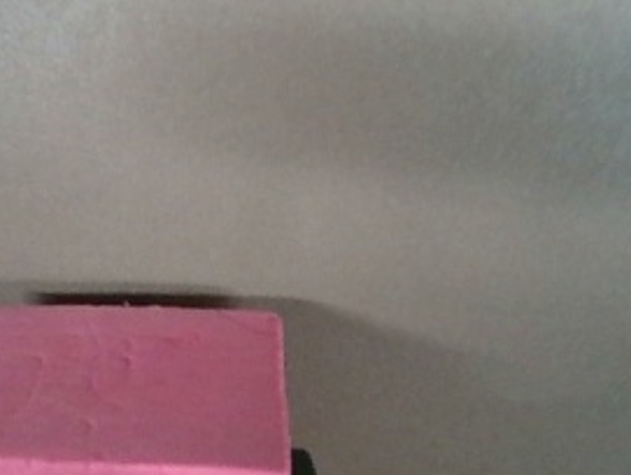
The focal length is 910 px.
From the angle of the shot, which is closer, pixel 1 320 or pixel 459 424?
pixel 1 320

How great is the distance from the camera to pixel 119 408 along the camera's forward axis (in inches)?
5.56

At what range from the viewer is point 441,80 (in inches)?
7.37

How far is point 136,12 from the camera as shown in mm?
180

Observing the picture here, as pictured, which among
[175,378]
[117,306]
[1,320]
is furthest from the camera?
[117,306]

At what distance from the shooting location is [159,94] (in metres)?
0.184

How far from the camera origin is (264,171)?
0.622ft

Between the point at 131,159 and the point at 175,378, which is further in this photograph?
the point at 131,159

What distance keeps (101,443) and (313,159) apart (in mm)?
81

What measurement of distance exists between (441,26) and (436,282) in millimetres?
53

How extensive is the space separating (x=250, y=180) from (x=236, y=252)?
0.016m

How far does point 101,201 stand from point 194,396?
60 mm

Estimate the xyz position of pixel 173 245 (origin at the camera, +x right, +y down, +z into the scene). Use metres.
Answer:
(-0.031, 0.002, 0.192)

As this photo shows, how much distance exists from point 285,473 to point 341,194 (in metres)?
0.077

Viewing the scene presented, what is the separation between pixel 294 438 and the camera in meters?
0.204

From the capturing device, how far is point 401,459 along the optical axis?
20.7cm

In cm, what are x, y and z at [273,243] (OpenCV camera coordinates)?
(-0.9, 0.1, 19.3)

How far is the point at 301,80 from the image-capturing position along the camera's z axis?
185 mm

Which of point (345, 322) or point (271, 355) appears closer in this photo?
point (271, 355)

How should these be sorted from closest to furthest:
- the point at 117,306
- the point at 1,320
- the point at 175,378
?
the point at 175,378 → the point at 1,320 → the point at 117,306

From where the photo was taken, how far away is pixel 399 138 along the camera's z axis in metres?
0.190

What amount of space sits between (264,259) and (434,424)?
5.2 cm

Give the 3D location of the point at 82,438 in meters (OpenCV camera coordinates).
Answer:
(-0.034, 0.030, 0.132)
